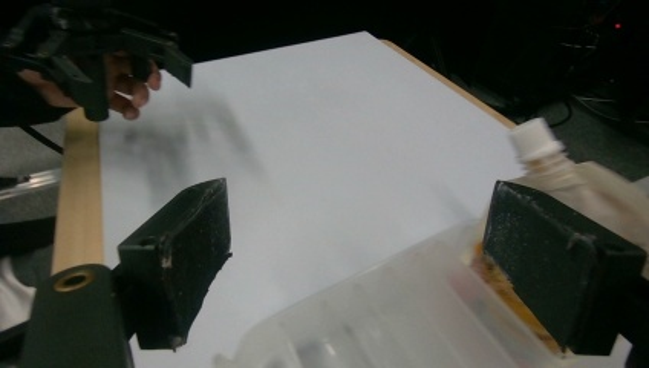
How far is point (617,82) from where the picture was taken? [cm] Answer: About 166.3 cm.
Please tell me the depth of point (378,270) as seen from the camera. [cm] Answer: About 24.3 cm.
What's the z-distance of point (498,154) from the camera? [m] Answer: About 0.412 m.
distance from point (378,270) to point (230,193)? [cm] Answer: About 19.3 cm.
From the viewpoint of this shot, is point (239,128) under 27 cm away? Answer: No.
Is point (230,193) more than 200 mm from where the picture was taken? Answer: Yes.
